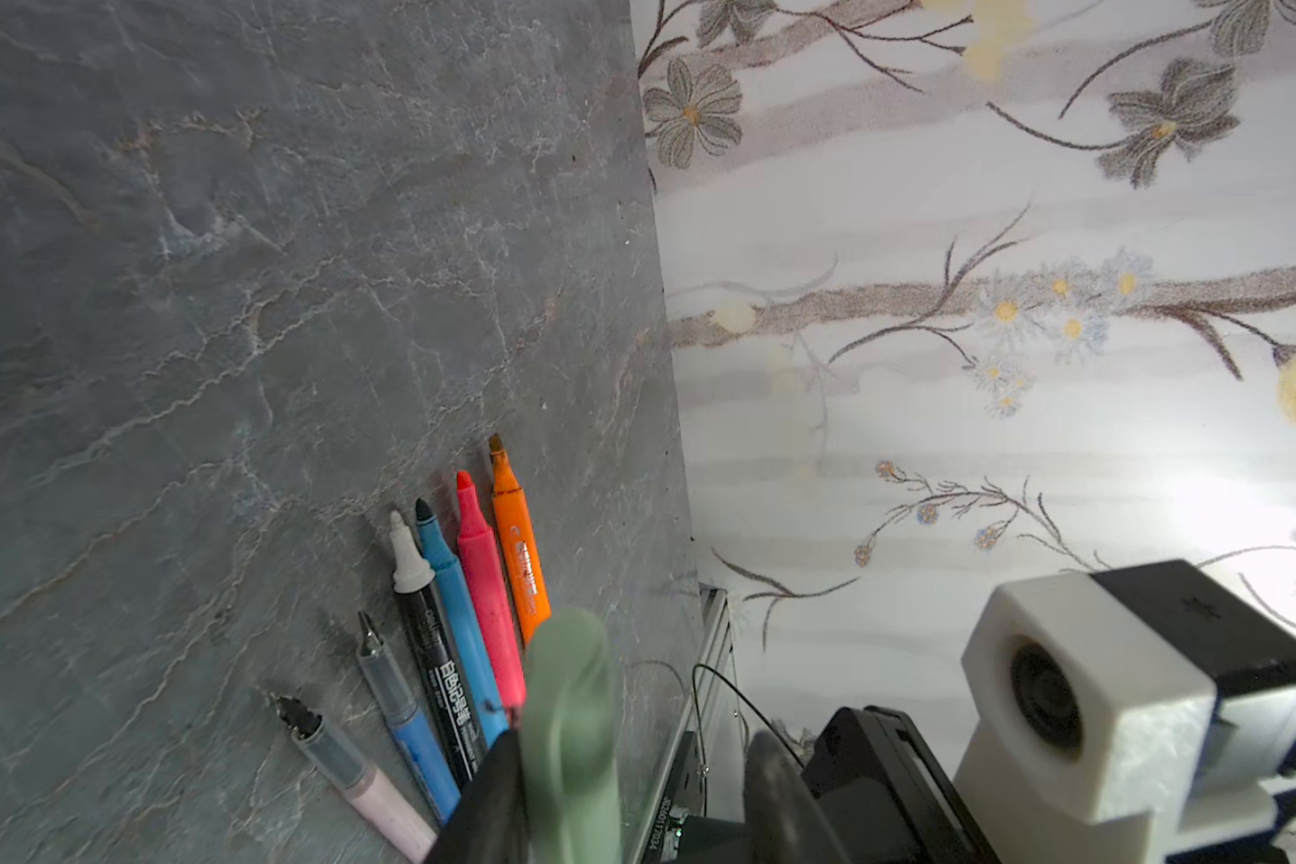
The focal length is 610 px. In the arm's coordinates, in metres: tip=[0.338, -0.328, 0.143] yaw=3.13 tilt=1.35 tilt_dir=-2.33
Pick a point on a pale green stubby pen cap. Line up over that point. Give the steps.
Pale green stubby pen cap: at (563, 764)
Spot straight below the gripper: (90, 718)
Error right in the picture ≈ -0.016 m (measured in the arm's xy plane; from this camera angle, the point appears right of the landing spot)
Error up in the picture ≈ 0.000 m
Picture right, in the arm's axes = (cos(yaw), sin(yaw)) = (cos(3.13), sin(3.13)) = (-1.000, 0.012)
Picture up, in the arm's axes = (-sin(yaw), cos(yaw)) = (-0.012, -1.000)
Move = error right × picture right + error up × picture up = -0.016 × (-1.000, 0.012) + 0.000 × (-0.012, -1.000) = (0.016, 0.000) m
Goal = tip + move = (0.338, -0.328) + (0.016, 0.000) = (0.354, -0.328) m
Length of the move = √(0.016² + 0.000²) = 0.016 m
Lined up before moving (within 0.02 m)? 0.016 < 0.02, so yes
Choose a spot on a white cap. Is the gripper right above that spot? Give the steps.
White cap: at (413, 576)
Spot straight below the gripper: (90, 718)
Error right in the picture ≈ 0.088 m
Error up in the picture ≈ 0.033 m
Picture right, in the arm's axes = (cos(yaw), sin(yaw)) = (cos(3.13), sin(3.13)) = (-1.000, 0.012)
Picture up, in the arm's axes = (-sin(yaw), cos(yaw)) = (-0.012, -1.000)
Move = error right × picture right + error up × picture up = 0.088 × (-1.000, 0.012) + 0.033 × (-0.012, -1.000) = (-0.088, -0.032) m
Goal = tip + move = (0.338, -0.328) + (-0.088, -0.032) = (0.250, -0.360) m
Length of the move = √((-0.088)² + (-0.032)²) = 0.094 m
Lined up (within 0.02 m)? 0.094 ≥ 0.02, so no
